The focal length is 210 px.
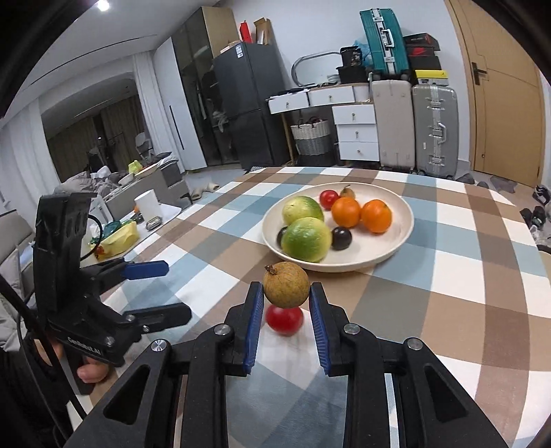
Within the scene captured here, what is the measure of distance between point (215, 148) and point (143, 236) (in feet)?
7.63

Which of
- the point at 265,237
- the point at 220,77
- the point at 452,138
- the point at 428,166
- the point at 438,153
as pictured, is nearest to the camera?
the point at 265,237

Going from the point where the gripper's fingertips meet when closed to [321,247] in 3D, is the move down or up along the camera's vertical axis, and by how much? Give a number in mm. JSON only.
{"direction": "up", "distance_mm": 28}

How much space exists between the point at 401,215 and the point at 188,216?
41.6 centimetres

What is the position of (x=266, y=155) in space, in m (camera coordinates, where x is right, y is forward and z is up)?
(-0.208, 2.099, 0.872)

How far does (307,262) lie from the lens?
0.20 metres

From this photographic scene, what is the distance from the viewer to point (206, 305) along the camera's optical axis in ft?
0.71

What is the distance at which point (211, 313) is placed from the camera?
206 mm

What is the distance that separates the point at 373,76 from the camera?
3.729 feet

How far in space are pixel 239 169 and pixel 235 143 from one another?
390 mm

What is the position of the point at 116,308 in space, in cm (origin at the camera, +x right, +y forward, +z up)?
(-25.8, 23.2, -10.7)

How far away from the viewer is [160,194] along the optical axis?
118.6 centimetres

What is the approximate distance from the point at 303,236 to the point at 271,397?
148 millimetres

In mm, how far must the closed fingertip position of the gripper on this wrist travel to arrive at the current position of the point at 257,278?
112

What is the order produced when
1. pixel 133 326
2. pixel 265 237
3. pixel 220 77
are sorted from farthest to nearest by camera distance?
pixel 220 77 → pixel 265 237 → pixel 133 326

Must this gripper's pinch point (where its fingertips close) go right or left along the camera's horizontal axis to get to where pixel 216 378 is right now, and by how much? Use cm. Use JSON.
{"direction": "left", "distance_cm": 2.3}

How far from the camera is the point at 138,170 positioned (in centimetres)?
118.2

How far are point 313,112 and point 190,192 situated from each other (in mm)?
1626

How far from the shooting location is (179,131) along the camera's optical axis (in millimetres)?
2690

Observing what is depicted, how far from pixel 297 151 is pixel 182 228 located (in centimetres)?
193.1

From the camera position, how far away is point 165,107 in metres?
2.51

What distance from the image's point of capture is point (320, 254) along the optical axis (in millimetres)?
213

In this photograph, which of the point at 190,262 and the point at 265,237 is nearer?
the point at 265,237

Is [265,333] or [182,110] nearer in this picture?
[265,333]

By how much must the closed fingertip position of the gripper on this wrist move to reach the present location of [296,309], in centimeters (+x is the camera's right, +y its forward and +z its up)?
(0.7, 3.2, -1.9)

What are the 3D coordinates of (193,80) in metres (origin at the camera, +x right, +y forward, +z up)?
(-1.198, 1.977, 2.054)

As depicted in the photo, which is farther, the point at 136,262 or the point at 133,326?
the point at 136,262
